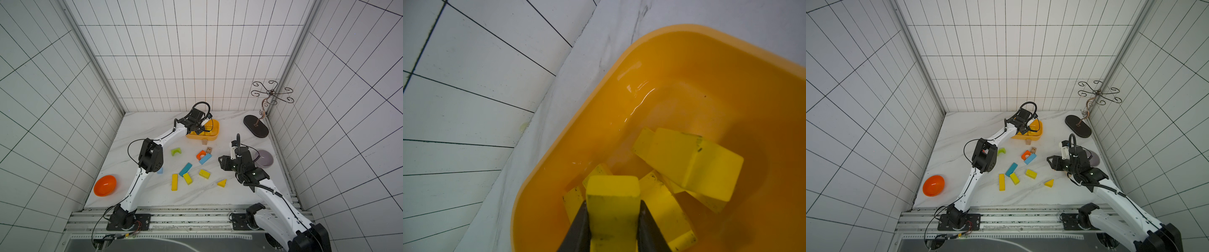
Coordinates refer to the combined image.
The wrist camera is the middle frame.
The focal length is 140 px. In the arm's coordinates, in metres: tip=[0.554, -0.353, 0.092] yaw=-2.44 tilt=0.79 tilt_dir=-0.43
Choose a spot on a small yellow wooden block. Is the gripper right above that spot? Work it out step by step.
Small yellow wooden block: at (612, 186)
Going straight down, the gripper lands at: (611, 206)
Offset right in the image ~ 0.009 m
Offset up in the image ~ 0.016 m
Image right, in the arm's axes = (cos(yaw), sin(yaw)) = (cos(-2.44), sin(-2.44)) = (-0.764, -0.645)
Image up, in the arm's axes = (-sin(yaw), cos(yaw)) = (0.645, -0.764)
Move = offset right * image right + offset up * image up = 0.009 * (-0.764, -0.645) + 0.016 * (0.645, -0.764) = (0.003, -0.018) m
Goal = tip + move = (0.554, -0.353) + (0.003, -0.018) = (0.557, -0.371) m
Length of the move = sqrt(0.003**2 + (-0.018)**2) = 0.018 m
Lined up (within 0.02 m)? 0.018 < 0.02, so yes
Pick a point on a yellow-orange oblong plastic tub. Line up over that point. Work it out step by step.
Yellow-orange oblong plastic tub: at (686, 32)
Going straight down, the gripper lands at: (611, 206)
Offset right in the image ~ 0.058 m
Offset up in the image ~ 0.116 m
Image right, in the arm's axes = (cos(yaw), sin(yaw)) = (cos(-2.44), sin(-2.44)) = (-0.764, -0.645)
Image up, in the arm's axes = (-sin(yaw), cos(yaw)) = (0.645, -0.764)
Move = offset right * image right + offset up * image up = 0.058 * (-0.764, -0.645) + 0.116 * (0.645, -0.764) = (0.031, -0.126) m
Goal = tip + move = (0.554, -0.353) + (0.031, -0.126) = (0.585, -0.479) m
Length of the move = sqrt(0.031**2 + (-0.126)**2) = 0.130 m
Already lined up (within 0.02 m)? 0.130 >= 0.02, so no
